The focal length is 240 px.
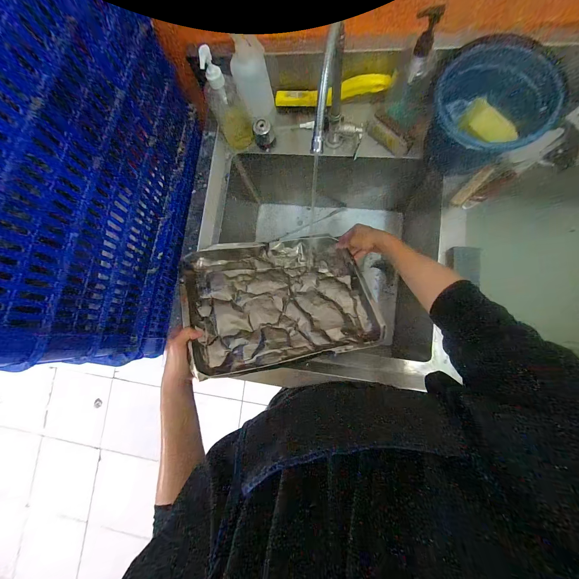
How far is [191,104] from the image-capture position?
0.548m

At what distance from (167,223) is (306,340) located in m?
0.384

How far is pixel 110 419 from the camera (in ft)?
5.109

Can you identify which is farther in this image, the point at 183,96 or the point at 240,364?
the point at 183,96

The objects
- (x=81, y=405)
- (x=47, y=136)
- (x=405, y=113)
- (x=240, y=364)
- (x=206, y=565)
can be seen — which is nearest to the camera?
(x=206, y=565)

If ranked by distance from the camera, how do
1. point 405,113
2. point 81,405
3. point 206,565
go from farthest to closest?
point 81,405
point 405,113
point 206,565

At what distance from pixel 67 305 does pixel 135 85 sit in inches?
14.25

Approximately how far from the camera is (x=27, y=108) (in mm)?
255

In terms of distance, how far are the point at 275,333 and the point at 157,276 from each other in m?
0.278

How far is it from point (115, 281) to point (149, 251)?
0.327 ft

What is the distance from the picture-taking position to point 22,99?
249 mm

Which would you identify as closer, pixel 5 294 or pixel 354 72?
pixel 5 294

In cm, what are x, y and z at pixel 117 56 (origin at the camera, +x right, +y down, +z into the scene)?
(-25.0, -33.9, 35.5)

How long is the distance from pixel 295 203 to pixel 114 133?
0.558m

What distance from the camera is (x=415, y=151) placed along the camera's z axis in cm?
54.1

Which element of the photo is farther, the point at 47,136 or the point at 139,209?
the point at 139,209

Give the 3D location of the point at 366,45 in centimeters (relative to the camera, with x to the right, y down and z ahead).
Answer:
(15.6, -49.2, 49.2)

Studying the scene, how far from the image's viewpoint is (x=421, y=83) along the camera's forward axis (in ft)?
1.562

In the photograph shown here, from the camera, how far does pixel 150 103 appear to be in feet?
1.429

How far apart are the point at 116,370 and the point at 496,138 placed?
6.389 ft

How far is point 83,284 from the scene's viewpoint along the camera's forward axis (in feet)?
1.144

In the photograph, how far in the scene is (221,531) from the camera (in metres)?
0.255

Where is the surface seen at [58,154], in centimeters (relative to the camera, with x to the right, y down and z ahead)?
(-27.5, -16.1, 29.0)
